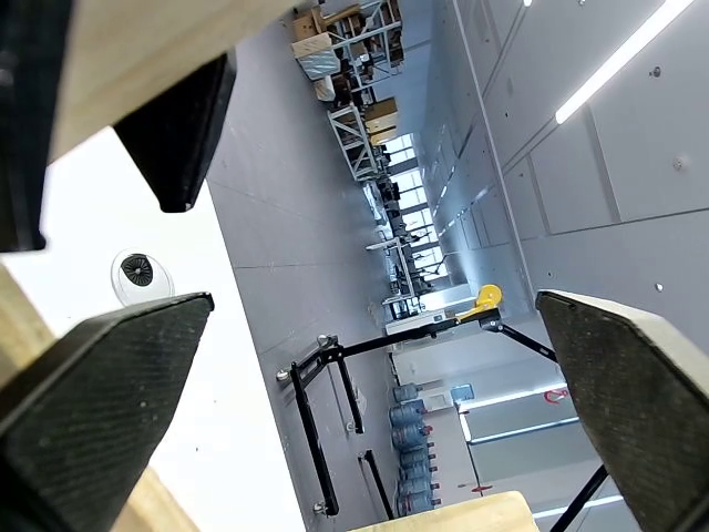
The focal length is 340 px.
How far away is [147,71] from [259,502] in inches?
13.51

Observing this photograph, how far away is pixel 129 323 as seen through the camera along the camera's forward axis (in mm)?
63

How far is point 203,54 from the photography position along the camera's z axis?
0.223ft

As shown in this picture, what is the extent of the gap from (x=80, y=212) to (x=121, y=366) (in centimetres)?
21.4

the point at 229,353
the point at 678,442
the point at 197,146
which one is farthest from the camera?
the point at 229,353

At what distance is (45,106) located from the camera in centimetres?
4.7

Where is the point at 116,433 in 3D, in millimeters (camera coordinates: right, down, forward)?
(-45, 27, 61)

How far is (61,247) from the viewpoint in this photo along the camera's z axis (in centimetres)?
19.7

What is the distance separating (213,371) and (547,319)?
27.8 centimetres

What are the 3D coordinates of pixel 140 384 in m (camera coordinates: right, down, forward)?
(-0.045, 0.020, 0.067)

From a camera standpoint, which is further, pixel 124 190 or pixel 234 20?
pixel 124 190

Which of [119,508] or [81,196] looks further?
[81,196]

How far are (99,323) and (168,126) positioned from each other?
2.24 inches

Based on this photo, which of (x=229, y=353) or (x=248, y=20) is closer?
(x=248, y=20)

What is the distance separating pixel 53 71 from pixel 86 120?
2.4 cm

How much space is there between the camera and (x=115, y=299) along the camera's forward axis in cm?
22.2

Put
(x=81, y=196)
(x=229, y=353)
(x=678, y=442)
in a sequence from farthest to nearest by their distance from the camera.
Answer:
(x=229, y=353) > (x=81, y=196) > (x=678, y=442)

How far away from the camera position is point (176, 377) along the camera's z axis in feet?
0.262

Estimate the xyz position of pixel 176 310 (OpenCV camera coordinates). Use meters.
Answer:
(-0.044, 0.007, 0.078)

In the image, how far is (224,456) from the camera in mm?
277

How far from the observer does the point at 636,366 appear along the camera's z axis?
61mm

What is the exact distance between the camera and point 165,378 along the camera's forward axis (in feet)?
0.247
